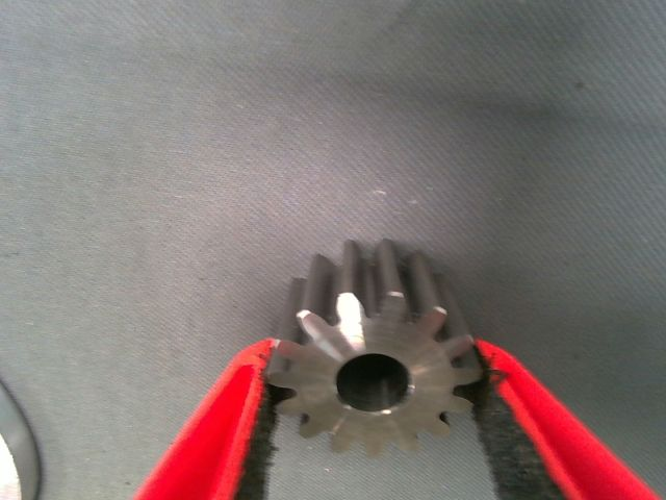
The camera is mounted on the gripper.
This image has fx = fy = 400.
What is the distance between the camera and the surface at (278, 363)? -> Approximately 78 mm.
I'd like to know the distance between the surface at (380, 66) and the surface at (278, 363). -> I get 61 mm.
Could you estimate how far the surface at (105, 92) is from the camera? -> Depth: 82 mm.
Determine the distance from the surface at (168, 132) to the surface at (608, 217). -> approx 97 mm
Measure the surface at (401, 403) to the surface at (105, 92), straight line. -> The distance is about 88 mm.
